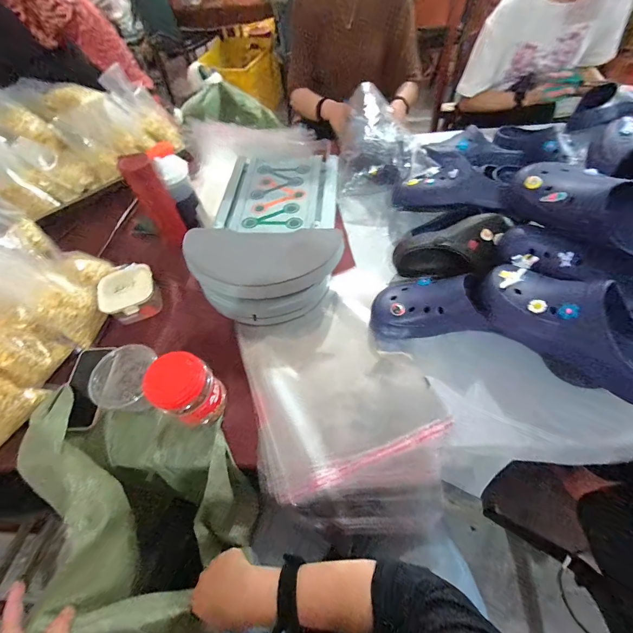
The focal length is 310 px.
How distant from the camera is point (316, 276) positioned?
0.613 m

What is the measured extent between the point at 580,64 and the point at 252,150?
1022 mm

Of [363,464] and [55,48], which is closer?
[363,464]

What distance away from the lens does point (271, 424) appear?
54.4cm

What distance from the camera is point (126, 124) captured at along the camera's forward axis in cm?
84.2

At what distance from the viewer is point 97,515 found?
1.427 feet

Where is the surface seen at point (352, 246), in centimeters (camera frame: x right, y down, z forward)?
(8.8, -17.2, 76.1)

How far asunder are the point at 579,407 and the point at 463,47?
4.752 ft

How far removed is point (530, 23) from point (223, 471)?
4.439 feet

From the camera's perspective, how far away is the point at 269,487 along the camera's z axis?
1.602 feet

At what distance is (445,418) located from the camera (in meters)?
0.529

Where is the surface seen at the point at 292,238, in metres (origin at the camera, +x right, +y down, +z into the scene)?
(-0.048, -0.159, 0.634)

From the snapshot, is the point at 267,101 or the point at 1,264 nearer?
the point at 1,264

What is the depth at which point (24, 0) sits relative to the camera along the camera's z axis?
758mm

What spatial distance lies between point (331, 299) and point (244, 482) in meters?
0.381

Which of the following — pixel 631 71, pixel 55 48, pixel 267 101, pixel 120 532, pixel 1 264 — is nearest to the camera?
pixel 120 532

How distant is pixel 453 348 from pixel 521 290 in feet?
0.475

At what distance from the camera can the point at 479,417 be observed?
20.66 inches

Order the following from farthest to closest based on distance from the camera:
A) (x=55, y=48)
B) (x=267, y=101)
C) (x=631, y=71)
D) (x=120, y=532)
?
1. (x=267, y=101)
2. (x=631, y=71)
3. (x=55, y=48)
4. (x=120, y=532)

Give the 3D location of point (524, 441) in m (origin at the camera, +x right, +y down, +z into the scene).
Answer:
(0.346, 0.208, 0.517)

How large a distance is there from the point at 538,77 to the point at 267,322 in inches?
43.88

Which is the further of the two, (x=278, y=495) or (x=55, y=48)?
(x=55, y=48)

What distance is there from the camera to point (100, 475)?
489mm
